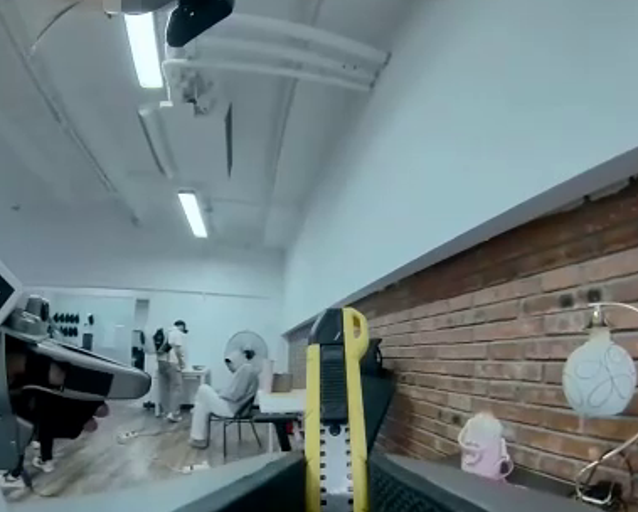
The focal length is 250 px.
- proximity winner point (x=211, y=426) vs the knife at pixel (x=334, y=448): knife at pixel (x=334, y=448)
- range to point (x=468, y=324) (m): 0.7
- estimated depth of point (x=172, y=209) (m): 3.9
- closer: point (x=551, y=346) or point (x=298, y=234): point (x=551, y=346)
